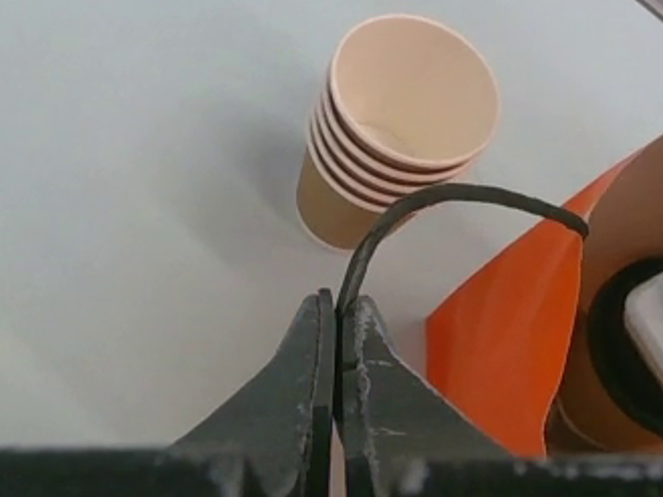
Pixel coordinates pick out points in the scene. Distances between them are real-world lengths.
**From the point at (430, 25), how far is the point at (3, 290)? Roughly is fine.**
27 cm.

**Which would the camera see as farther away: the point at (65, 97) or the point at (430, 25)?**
The point at (65, 97).

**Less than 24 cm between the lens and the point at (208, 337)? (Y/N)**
N.

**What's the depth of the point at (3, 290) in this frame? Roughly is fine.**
43 cm.

